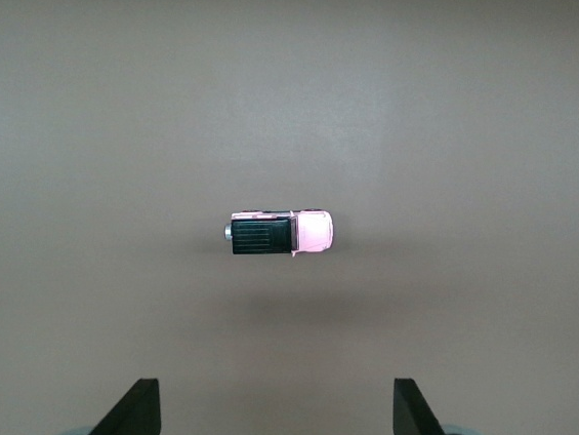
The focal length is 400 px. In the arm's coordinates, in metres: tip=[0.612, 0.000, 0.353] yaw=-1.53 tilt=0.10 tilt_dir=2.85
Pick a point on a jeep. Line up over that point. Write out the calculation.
Jeep: pixel (280, 233)
Spot straight below the gripper: (303, 235)
Gap right in the picture ≈ -0.020 m
Gap up in the picture ≈ 0.021 m
Picture right, in the arm's axes = (cos(yaw), sin(yaw)) = (cos(-1.53), sin(-1.53)) = (0.041, -0.999)
Picture up, in the arm's axes = (-sin(yaw), cos(yaw)) = (0.999, 0.041)
Move = gap right × picture right + gap up × picture up = -0.020 × (0.041, -0.999) + 0.021 × (0.999, 0.041) = (0.020, 0.021) m
Goal = tip + move = (0.612, 0.000) + (0.020, 0.021) = (0.632, 0.021) m
Length of the move = √(0.020² + 0.021²) = 0.029 m
Lined up already (within 0.02 m)? 0.029 ≥ 0.02, so no
